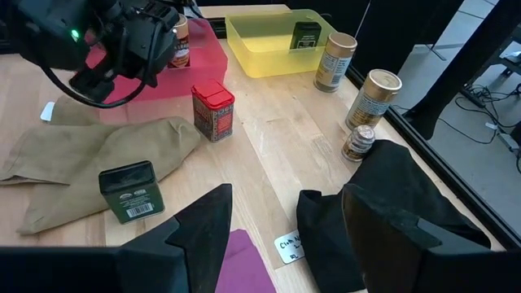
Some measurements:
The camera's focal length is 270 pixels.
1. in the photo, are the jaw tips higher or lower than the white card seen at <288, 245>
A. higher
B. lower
A. higher
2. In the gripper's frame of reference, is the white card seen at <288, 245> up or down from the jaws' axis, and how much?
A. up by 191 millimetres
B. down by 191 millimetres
B. down by 191 millimetres
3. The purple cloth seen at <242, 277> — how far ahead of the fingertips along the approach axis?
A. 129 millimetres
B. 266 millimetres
A. 129 millimetres
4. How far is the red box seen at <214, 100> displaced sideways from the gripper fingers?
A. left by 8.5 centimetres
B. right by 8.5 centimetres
A. left by 8.5 centimetres
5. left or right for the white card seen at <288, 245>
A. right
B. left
A. right
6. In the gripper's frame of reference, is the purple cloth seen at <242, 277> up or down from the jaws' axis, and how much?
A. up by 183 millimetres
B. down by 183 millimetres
B. down by 183 millimetres
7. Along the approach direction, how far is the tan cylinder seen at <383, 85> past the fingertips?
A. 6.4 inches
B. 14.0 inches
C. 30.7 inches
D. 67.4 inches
B. 14.0 inches
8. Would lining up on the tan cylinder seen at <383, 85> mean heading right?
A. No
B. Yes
B. Yes
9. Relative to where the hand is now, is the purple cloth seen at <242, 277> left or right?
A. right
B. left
B. left
